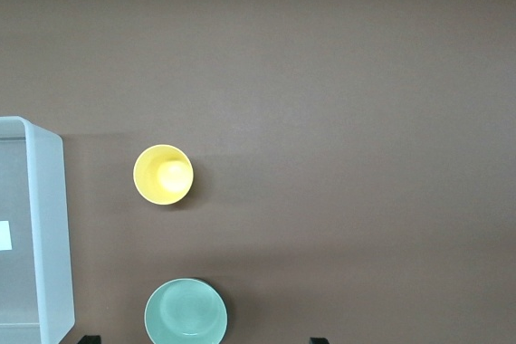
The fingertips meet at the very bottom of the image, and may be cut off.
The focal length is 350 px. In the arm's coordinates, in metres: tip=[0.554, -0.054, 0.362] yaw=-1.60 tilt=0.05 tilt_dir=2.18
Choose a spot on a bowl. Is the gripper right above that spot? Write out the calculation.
Bowl: pixel (185, 314)
Going straight down, the gripper lands at: (232, 222)
Error right in the picture ≈ -0.076 m
Error up in the picture ≈ -0.143 m
Picture right, in the arm's axes = (cos(yaw), sin(yaw)) = (cos(-1.60), sin(-1.60)) = (-0.029, -1.000)
Picture up, in the arm's axes = (-sin(yaw), cos(yaw)) = (1.000, -0.029)
Move = error right × picture right + error up × picture up = -0.076 × (-0.029, -1.000) + (-0.143) × (1.000, -0.029) = (-0.141, 0.080) m
New position = tip + move = (0.554, -0.054) + (-0.141, 0.080) = (0.413, 0.026) m
Distance to move = √((-0.141)² + 0.080²) = 0.162 m
Lined up (within 0.02 m)? 0.162 ≥ 0.02, so no
